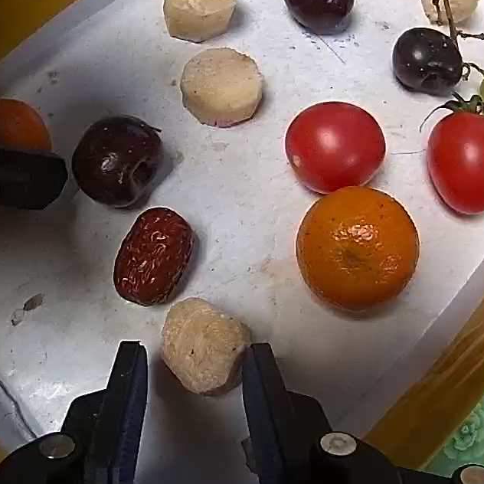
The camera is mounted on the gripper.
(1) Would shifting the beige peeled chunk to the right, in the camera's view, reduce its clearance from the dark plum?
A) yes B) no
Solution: B
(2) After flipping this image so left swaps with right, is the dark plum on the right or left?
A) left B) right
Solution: B
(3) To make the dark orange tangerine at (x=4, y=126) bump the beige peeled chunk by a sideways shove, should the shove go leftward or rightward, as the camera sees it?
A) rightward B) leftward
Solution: A
